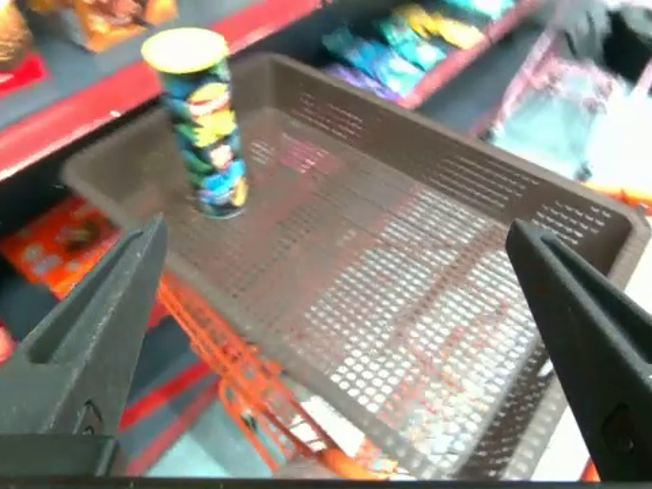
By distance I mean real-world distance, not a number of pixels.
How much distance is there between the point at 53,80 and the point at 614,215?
62.4cm

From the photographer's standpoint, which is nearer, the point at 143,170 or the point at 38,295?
the point at 143,170

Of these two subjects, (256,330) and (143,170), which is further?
(143,170)

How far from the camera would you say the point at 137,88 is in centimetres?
53.4

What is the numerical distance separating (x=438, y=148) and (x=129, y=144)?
38.0 cm

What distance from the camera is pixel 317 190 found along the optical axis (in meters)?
0.579

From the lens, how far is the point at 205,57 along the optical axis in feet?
1.316

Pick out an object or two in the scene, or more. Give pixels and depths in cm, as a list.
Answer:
- can (203, 122): 43.9 cm

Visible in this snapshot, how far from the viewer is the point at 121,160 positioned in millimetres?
539

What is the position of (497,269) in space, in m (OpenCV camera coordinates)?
(0.199, 0.029, 0.523)

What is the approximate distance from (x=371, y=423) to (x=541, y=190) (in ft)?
1.068

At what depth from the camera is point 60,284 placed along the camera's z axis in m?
0.758

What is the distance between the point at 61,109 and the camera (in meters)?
0.480

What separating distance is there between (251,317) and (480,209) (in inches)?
12.95

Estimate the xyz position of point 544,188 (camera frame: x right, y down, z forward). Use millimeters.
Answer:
(238, -62, 492)

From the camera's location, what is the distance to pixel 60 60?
0.512 m

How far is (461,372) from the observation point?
1.506ft

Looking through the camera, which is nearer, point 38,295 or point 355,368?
point 355,368
